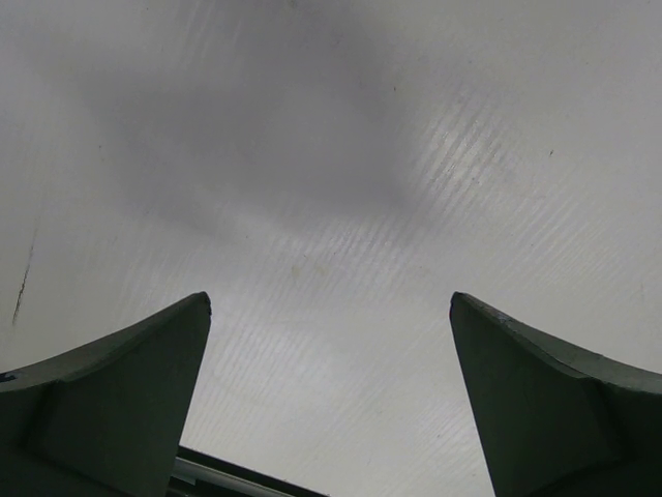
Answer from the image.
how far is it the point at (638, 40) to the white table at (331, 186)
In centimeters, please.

12.0

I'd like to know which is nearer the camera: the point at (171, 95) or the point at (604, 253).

point at (171, 95)

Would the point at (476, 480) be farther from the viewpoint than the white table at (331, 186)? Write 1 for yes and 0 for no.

1

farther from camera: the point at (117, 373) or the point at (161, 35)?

point at (161, 35)

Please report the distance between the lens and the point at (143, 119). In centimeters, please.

15.2

